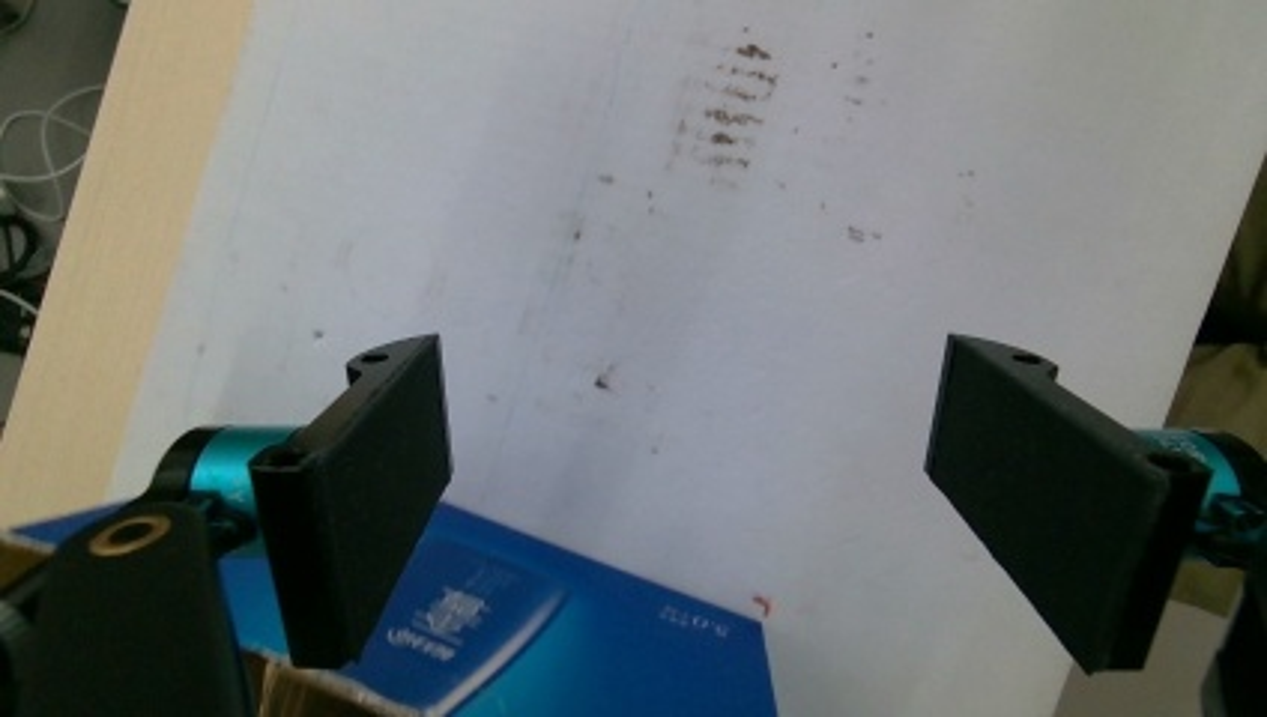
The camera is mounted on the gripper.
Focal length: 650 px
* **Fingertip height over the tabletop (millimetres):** 212
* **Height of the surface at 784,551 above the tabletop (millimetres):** 0
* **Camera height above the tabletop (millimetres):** 326
